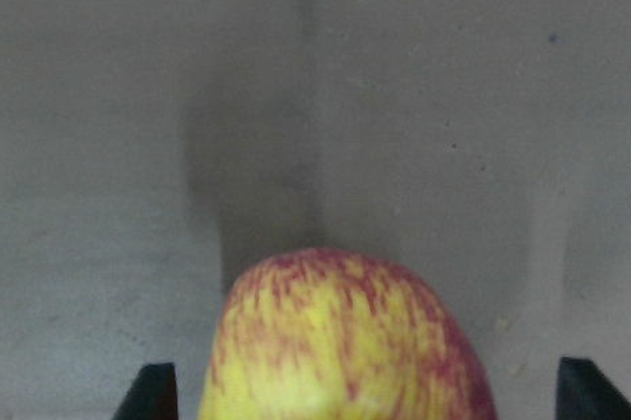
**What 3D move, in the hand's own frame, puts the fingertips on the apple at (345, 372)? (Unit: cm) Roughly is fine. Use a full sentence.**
The hand-frame displacement from the fingertips to the apple at (345, 372) is 1 centimeter to the left, 3 centimeters up and 5 centimeters back.

